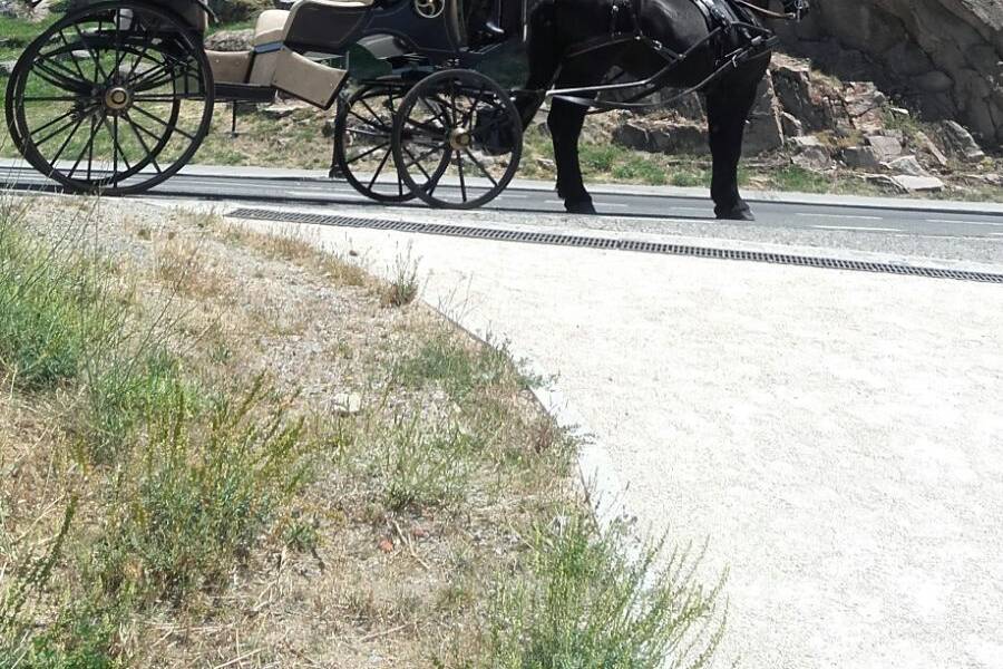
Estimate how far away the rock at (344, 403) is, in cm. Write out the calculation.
Edge pixels: (331, 403), (362, 403)
Real span ≈ 13.7 cm
Span in the image = 362 - 331 = 31 px
Focal length ≈ 1320 px
Distance = focal length × real span / span in the image = 1320 × 13.7 / 31 = 583.4 cm
